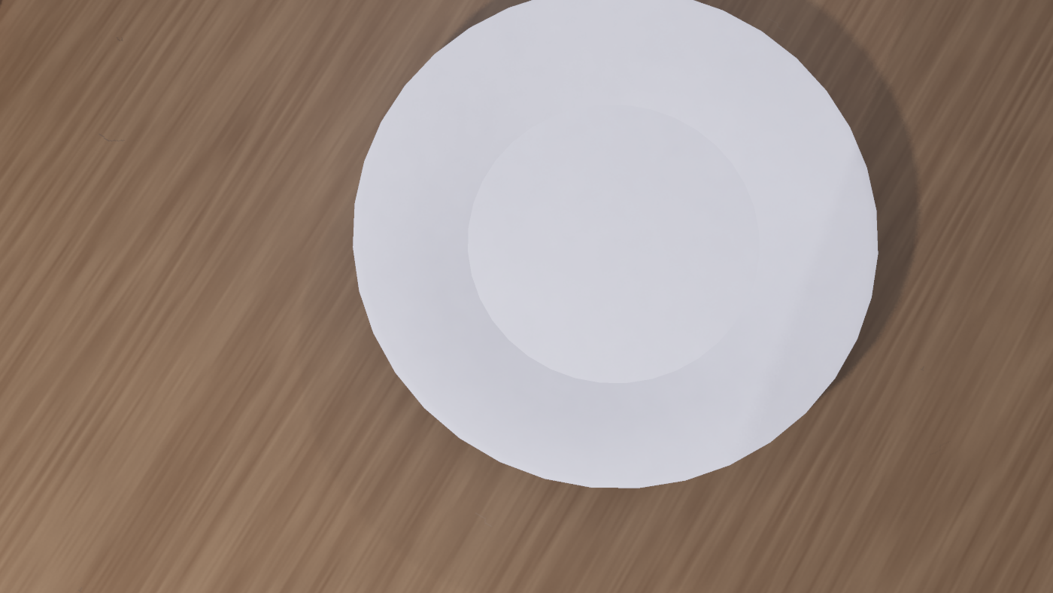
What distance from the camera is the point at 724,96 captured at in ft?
2.284

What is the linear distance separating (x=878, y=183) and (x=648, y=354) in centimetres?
10.7

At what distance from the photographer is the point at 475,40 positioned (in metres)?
0.694

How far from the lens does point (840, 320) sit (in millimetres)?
666

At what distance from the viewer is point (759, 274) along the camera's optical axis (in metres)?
0.684

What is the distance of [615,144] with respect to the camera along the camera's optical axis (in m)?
0.698

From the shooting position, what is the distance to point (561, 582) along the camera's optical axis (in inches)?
25.94

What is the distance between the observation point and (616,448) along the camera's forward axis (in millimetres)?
657

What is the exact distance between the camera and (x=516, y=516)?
2.182 feet

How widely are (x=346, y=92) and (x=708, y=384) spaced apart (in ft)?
0.567

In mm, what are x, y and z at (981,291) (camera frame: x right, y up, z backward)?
(163, 2, -686)

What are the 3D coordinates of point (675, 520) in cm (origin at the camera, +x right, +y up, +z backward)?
(5.2, -7.8, -66.5)

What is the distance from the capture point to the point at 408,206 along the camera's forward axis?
2.239 feet

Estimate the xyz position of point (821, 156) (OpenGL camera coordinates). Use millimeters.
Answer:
(106, 50, -685)

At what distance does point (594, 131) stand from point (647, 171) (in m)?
0.025

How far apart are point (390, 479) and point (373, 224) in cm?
9.0

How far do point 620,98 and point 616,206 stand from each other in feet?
0.136

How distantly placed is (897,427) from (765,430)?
52mm
